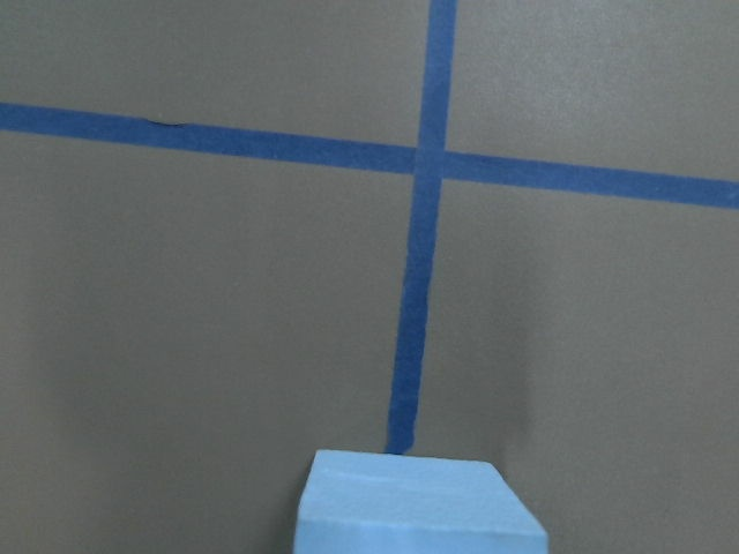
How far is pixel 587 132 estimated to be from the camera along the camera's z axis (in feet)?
0.62

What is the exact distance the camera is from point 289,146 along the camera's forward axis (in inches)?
7.38

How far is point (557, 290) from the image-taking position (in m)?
0.19

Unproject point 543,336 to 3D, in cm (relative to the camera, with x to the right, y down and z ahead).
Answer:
(6.0, 2.1, 18.5)

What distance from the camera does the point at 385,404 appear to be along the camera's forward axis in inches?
7.19

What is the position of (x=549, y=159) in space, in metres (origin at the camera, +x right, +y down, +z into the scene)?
(0.064, -0.041, 0.188)

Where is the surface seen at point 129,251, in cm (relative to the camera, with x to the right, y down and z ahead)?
(-8.2, -0.9, 18.5)

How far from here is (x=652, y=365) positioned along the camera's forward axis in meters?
0.18

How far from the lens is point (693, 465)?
0.598ft

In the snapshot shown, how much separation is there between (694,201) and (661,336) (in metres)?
0.05

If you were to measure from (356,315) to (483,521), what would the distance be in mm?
80

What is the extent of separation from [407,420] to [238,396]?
5.8 centimetres

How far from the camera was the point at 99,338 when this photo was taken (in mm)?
183

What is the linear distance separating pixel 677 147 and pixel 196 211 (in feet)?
0.56

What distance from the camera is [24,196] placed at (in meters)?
0.19

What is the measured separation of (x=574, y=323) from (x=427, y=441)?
0.07m

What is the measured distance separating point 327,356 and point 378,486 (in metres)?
0.05

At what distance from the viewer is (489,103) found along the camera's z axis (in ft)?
0.62
